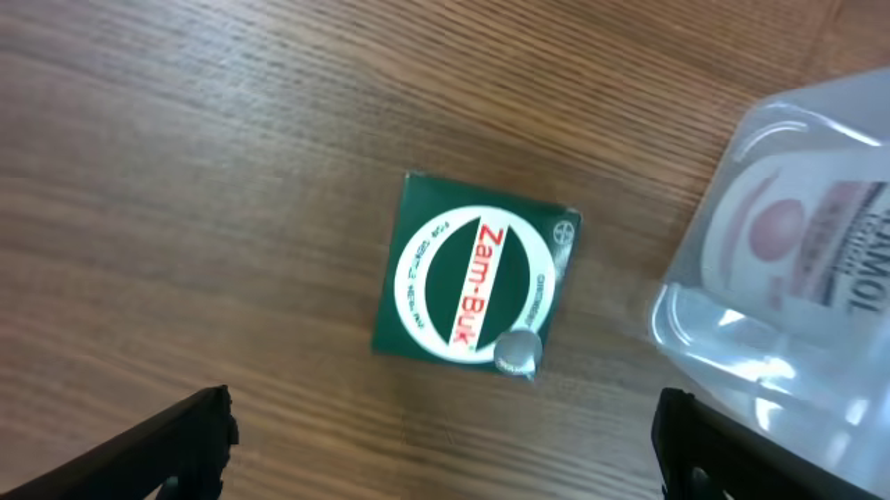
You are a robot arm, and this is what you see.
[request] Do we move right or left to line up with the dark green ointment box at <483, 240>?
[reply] right
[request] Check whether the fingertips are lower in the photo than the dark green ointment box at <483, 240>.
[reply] yes
